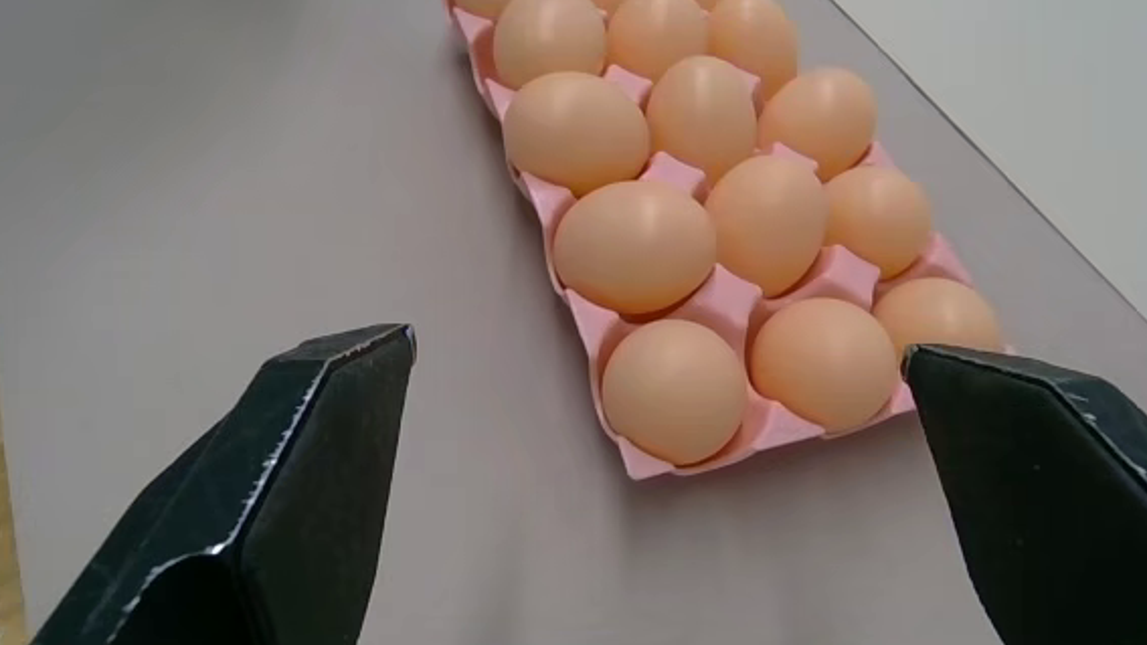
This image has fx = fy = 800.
Judging by the image, how wide do you think the egg @ (674, 383) is? (Unit: millimeters) Digits only.
37
